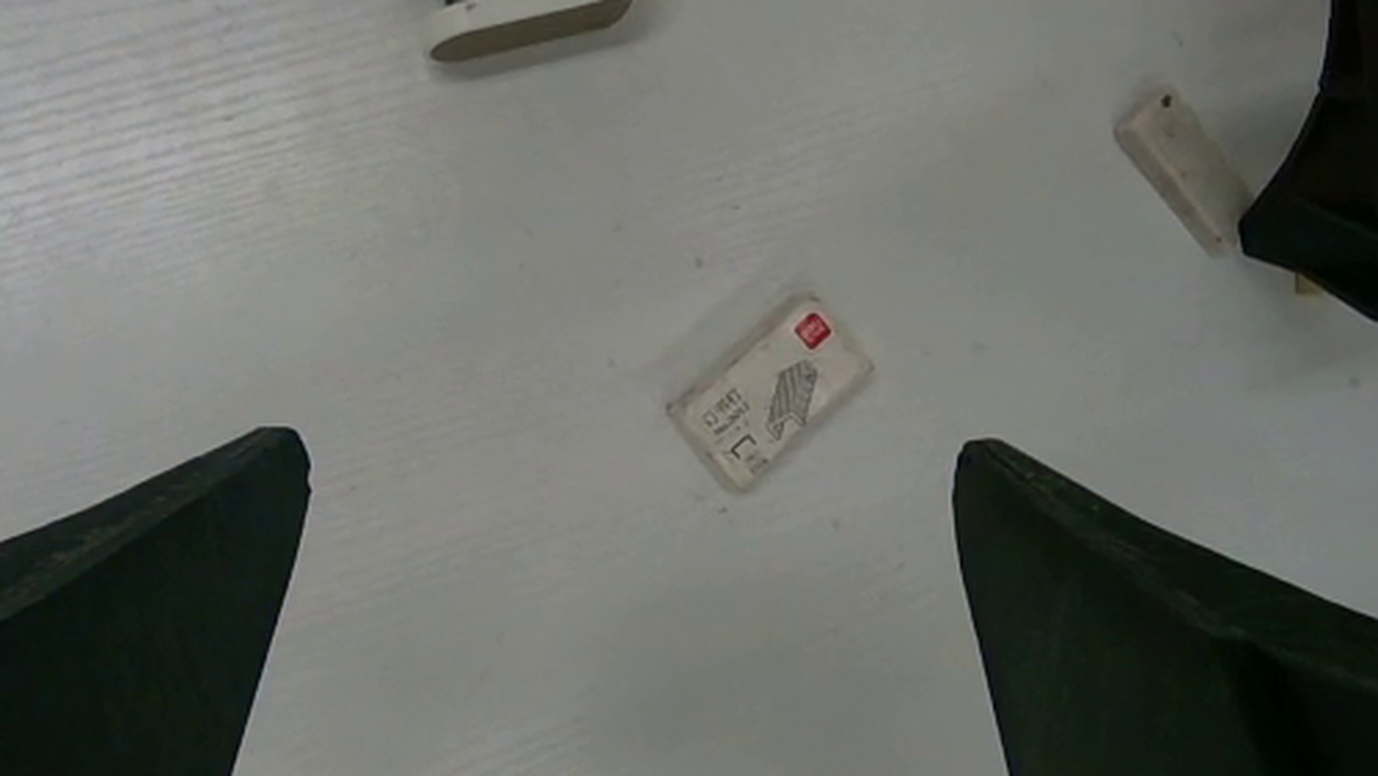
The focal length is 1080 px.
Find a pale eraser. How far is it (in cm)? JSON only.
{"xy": [1178, 169], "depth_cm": 34.1}
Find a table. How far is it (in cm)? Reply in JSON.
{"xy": [633, 758], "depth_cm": 30.8}
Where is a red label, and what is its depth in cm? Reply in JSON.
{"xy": [815, 331], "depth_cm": 31.0}
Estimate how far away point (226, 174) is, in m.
0.291
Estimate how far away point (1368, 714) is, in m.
0.062
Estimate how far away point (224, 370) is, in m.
0.289
